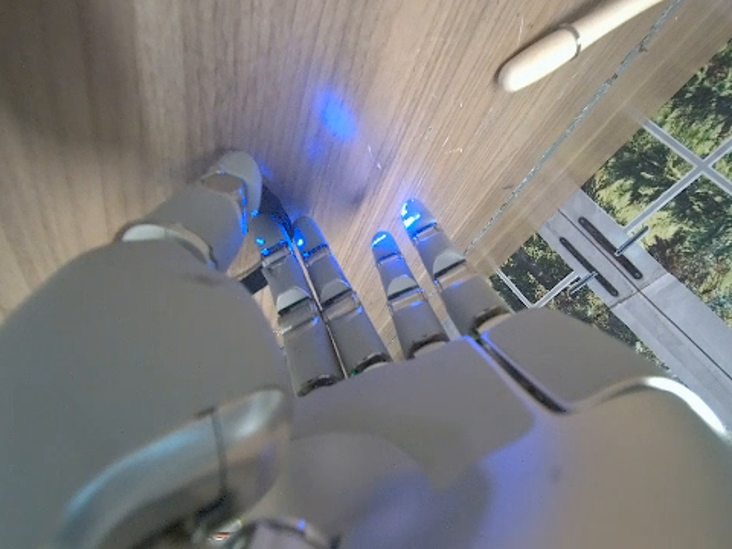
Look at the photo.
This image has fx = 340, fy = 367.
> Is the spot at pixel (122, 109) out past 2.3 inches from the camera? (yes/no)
yes
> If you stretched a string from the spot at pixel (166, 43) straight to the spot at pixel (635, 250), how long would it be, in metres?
Just about 0.643 metres.
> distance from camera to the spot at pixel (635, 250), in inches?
Approximately 20.9 inches.
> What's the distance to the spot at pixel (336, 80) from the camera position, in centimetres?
I'd estimate 13.9 centimetres.
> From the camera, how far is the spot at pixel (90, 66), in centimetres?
The camera is 9.2 centimetres from the spot at pixel (90, 66).
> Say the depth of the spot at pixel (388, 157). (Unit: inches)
Its depth is about 7.8 inches.
